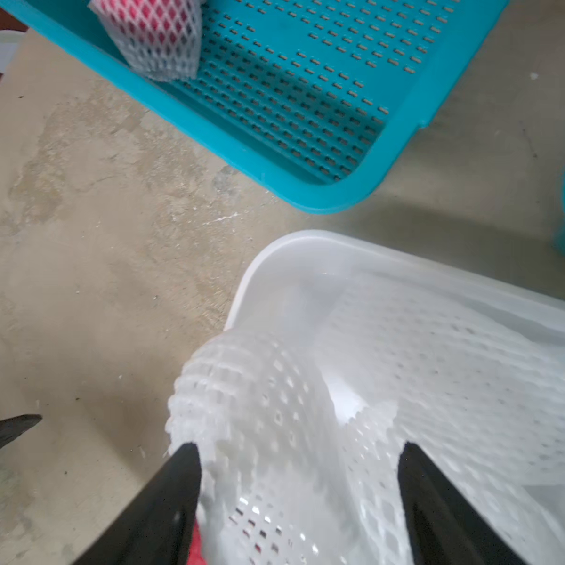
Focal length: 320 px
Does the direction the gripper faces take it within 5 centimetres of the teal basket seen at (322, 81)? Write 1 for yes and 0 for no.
0
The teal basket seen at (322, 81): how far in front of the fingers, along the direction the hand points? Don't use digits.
twenty-six centimetres
